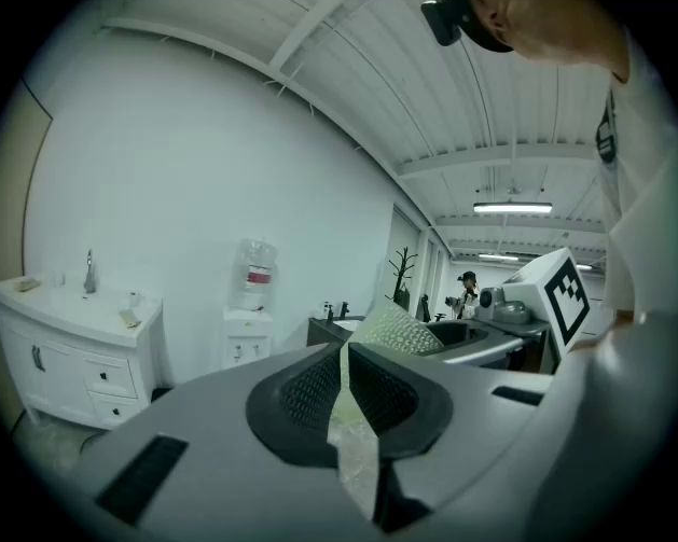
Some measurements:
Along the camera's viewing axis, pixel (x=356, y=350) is 0.09 m out.
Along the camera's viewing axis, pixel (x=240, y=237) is 1.02 m out.
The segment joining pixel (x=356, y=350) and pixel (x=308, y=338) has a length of 1.51 m.
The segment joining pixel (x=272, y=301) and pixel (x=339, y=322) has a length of 0.66 m.
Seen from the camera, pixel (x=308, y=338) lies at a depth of 1.45 m.
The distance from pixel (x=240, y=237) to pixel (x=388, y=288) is 2.09 m.
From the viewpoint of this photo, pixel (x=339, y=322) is 1.52 m away.
